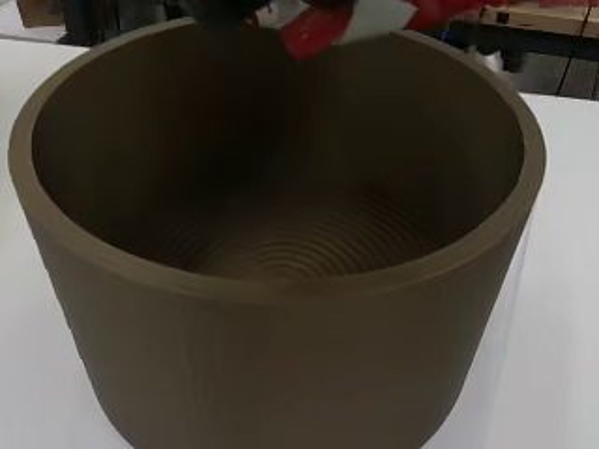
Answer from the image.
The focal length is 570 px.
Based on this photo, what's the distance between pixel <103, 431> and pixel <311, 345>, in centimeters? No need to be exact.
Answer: 17
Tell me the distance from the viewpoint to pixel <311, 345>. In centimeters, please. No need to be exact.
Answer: 20
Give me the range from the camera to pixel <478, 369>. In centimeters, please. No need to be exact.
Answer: 35
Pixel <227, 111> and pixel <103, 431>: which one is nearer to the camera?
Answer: pixel <103, 431>
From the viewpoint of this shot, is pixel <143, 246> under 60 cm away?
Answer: yep
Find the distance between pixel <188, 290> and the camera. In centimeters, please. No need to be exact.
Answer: 19
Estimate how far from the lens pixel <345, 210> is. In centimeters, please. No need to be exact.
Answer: 40
